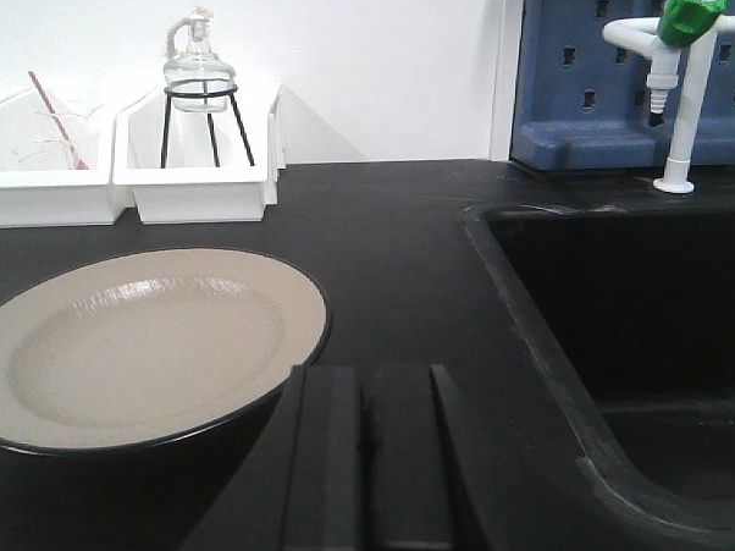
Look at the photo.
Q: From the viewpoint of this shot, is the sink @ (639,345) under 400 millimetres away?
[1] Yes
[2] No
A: 2
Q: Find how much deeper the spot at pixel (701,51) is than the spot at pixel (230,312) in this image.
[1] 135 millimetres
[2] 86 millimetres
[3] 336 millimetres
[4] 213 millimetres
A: 4
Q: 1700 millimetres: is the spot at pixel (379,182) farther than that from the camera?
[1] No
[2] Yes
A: 1
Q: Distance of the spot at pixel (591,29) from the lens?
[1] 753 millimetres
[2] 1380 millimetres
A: 1
